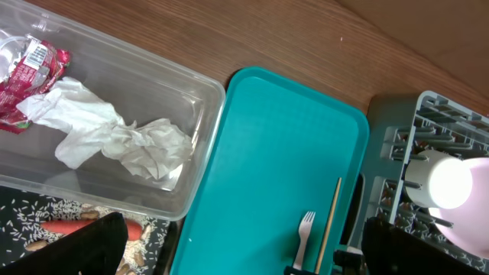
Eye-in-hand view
How much further along its pointing direction must the tool tip go to reach the level of the thin wooden chopstick at <338, 184>? Answer in millimetres. No need to be exact. Number only.
334
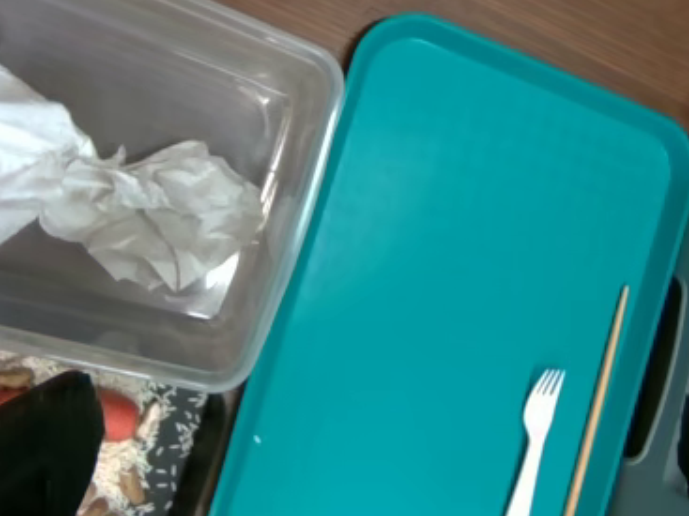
How much further along its pointing direction must the tool tip go to reach the level of the thin wooden chopstick at <622, 303>? Answer in millimetres. No need to be exact. Number only.
335
